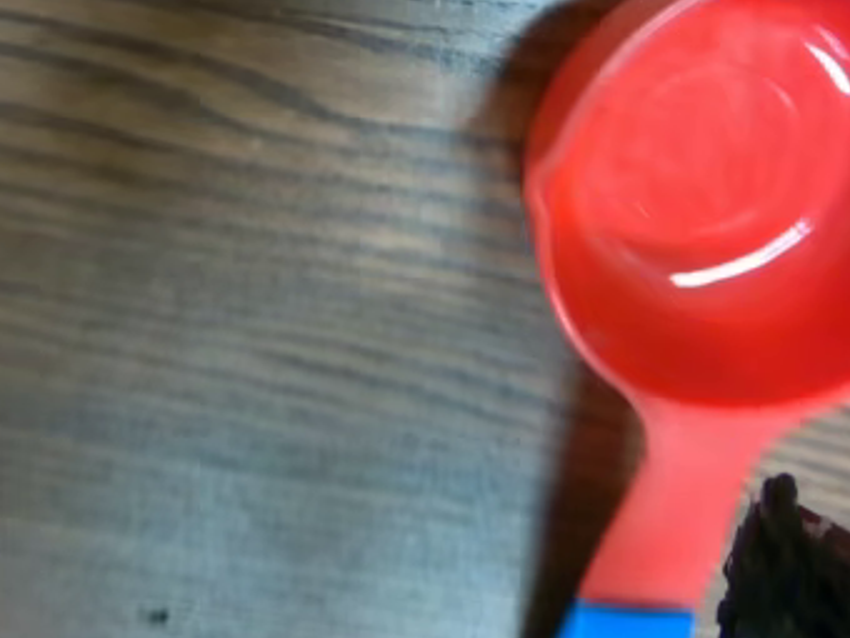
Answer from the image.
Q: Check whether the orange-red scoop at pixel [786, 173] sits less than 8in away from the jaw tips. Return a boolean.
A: true
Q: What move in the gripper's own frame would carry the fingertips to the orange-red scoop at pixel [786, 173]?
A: 2.7in to the right / 1.0in up / 2.0in forward
